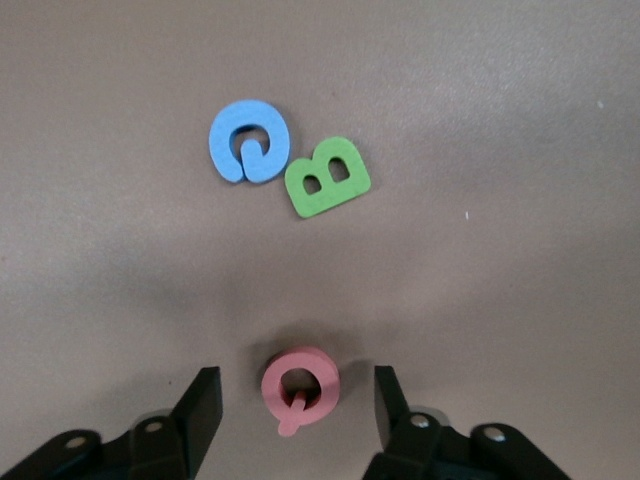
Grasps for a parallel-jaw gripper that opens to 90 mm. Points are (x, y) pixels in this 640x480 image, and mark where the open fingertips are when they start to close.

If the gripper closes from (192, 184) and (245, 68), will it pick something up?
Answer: No

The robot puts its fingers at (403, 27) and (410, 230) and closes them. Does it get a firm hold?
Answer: No

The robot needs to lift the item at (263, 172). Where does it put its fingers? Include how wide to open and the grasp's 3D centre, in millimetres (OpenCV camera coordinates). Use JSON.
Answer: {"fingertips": [[270, 222], [326, 108]], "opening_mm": 50, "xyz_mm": [-10, -30, 154]}

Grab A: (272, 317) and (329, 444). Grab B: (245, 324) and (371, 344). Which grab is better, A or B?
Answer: A

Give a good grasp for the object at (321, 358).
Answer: [[239, 372], [362, 391]]

